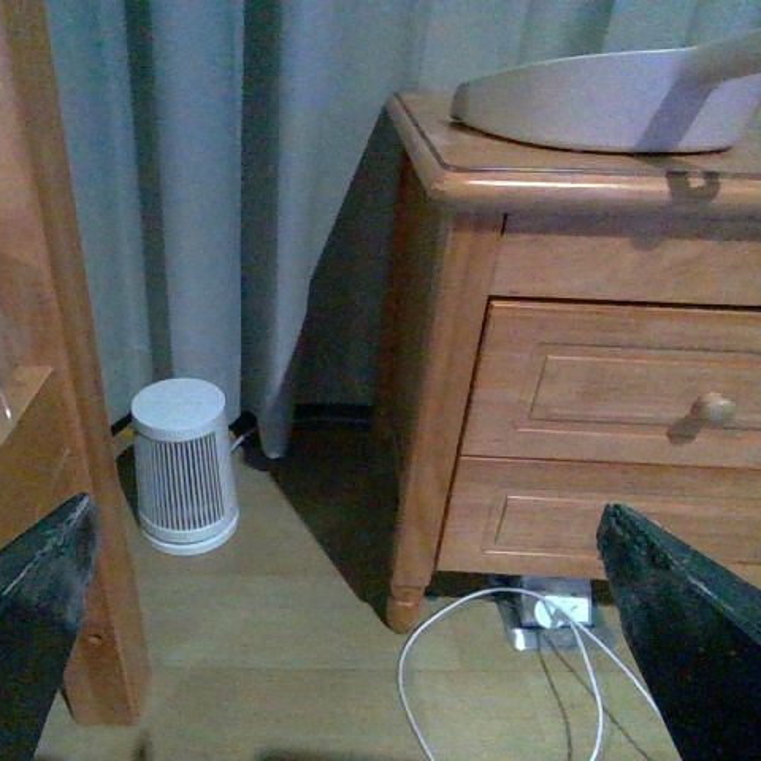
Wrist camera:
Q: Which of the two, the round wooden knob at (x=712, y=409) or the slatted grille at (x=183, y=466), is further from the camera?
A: The slatted grille sits farther back.
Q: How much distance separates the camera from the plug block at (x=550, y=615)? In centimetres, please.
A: It's 72.5 cm away.
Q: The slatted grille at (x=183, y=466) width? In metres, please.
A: roughly 0.105 m
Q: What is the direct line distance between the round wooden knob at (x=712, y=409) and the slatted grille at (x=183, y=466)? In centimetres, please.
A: Straight line: 54.6 cm.
